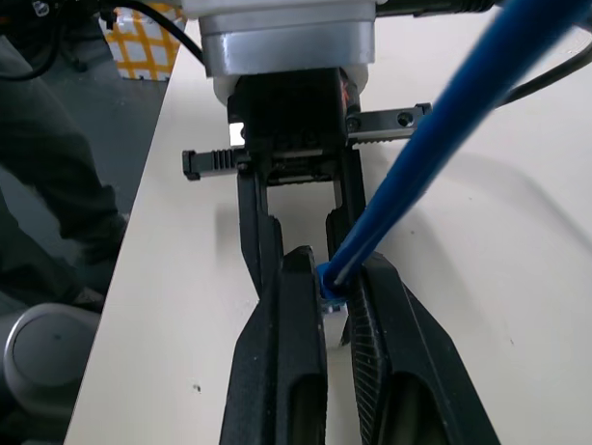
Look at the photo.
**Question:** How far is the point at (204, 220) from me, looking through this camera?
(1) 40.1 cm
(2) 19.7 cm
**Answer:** 2

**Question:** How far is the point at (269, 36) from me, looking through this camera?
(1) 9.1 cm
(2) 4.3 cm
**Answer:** 1

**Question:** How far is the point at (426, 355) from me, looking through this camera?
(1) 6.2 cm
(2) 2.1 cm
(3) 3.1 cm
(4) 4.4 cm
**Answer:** 1

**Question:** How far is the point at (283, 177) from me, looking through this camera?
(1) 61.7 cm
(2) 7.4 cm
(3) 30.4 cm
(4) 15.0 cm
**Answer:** 4

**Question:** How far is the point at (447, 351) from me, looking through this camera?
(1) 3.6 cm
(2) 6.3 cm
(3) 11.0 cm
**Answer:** 2

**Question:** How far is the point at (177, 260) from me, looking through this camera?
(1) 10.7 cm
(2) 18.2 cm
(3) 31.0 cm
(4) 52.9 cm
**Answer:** 2

